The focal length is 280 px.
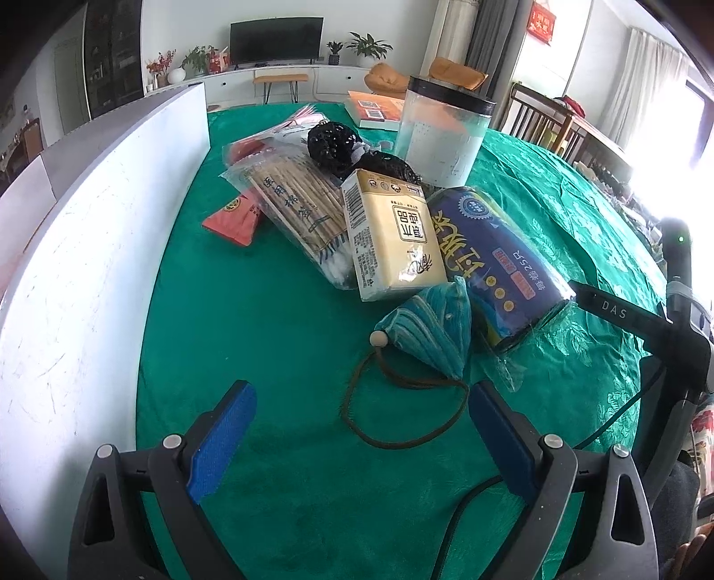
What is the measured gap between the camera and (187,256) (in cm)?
18.1

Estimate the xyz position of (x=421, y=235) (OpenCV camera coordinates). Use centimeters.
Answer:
(3.7, -4.4, 16.4)

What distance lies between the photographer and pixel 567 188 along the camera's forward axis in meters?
0.430

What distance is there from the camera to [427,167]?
236mm

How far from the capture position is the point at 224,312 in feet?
0.524

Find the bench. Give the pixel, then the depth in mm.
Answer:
(276, 339), 156 mm

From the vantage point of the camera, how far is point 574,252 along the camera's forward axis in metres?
0.268

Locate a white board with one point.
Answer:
(89, 249)

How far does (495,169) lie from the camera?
37.0cm

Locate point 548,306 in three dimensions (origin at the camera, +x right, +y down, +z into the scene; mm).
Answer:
(106, 0, 130)

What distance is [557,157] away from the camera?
60.8cm

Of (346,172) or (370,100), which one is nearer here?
(346,172)

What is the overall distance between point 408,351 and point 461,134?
200 mm

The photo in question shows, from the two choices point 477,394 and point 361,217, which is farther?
point 361,217

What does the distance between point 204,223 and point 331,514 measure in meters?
0.207

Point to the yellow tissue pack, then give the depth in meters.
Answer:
(392, 237), 0.149 meters

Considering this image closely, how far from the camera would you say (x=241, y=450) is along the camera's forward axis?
4.57 inches

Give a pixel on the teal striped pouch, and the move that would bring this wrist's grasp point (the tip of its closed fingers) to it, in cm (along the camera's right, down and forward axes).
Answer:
(429, 330), offset (3.6, -2.2, 1.0)

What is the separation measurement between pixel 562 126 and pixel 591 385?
7.447 feet

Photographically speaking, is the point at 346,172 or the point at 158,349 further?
the point at 346,172

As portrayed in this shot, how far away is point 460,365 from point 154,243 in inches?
8.96
